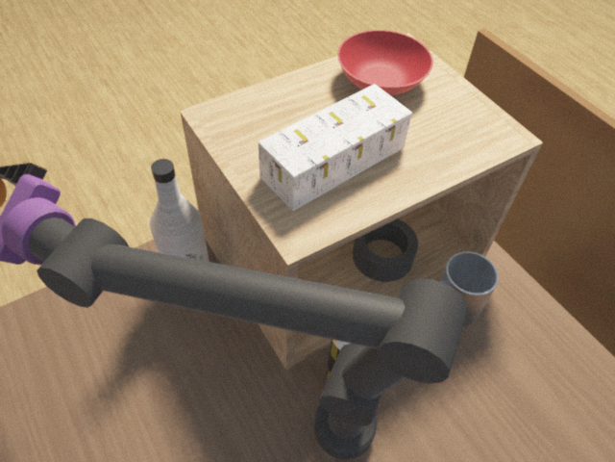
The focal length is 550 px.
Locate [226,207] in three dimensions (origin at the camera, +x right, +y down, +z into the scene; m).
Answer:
(-0.117, -0.034, 0.802)

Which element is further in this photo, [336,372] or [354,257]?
[354,257]

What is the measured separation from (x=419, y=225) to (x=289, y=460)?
49.1 cm

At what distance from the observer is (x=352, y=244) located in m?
1.026

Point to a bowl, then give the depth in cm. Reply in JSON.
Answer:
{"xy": [384, 61], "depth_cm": 89.5}

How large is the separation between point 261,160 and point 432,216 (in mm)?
482

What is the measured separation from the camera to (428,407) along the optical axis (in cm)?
85.7

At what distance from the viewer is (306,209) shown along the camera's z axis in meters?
0.707

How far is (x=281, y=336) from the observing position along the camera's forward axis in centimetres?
82.6

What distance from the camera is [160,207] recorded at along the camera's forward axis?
781mm

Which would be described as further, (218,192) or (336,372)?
(218,192)

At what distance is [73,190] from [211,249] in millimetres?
1367

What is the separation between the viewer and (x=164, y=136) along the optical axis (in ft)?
7.763

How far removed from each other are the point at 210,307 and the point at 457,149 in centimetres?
42.4

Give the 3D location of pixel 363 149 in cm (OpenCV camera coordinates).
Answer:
(7.2, -10.5, 71.5)

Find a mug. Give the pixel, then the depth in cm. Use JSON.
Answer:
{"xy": [471, 279], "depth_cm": 96.5}

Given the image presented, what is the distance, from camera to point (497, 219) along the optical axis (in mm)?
932

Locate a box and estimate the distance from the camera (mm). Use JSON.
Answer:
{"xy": [332, 145], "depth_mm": 688}

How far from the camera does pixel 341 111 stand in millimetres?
729

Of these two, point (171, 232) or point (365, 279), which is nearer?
point (171, 232)
